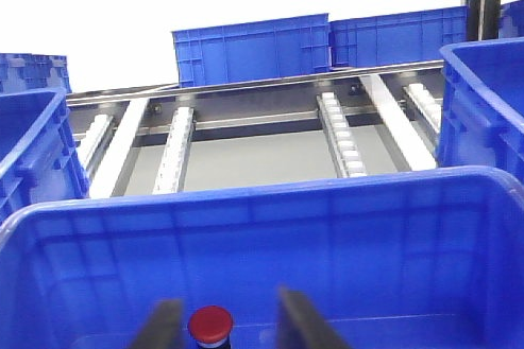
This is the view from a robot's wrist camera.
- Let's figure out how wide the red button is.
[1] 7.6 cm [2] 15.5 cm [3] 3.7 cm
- [3]
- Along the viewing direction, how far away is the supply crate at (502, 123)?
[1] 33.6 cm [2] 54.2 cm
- [2]
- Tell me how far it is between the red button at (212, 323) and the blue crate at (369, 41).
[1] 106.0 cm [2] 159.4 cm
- [2]
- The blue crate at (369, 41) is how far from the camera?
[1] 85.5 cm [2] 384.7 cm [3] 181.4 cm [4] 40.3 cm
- [3]
